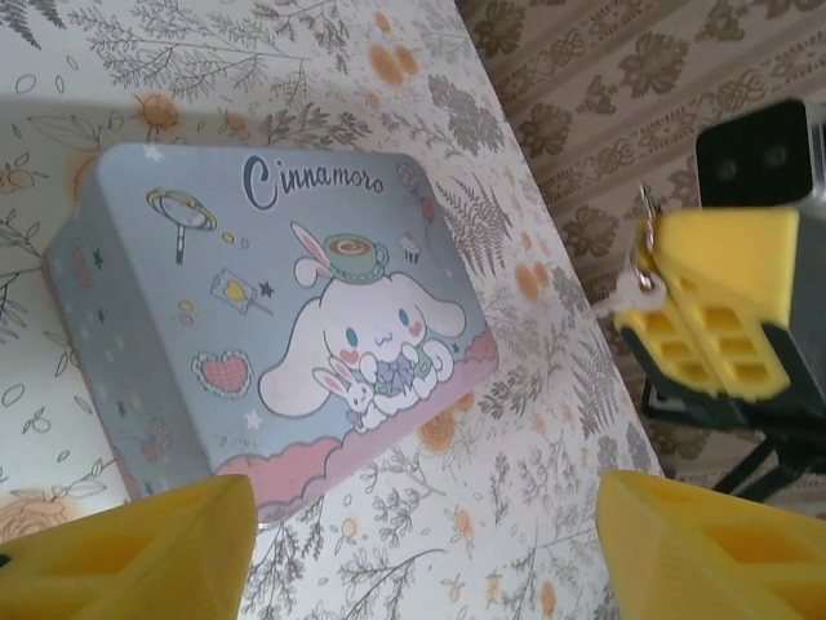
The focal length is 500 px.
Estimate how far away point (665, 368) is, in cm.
17.0
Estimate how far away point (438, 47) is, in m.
0.53
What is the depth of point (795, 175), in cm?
19.1
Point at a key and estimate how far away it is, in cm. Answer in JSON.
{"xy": [635, 291], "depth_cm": 14.8}
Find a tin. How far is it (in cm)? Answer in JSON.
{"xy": [258, 335], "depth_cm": 17.0}
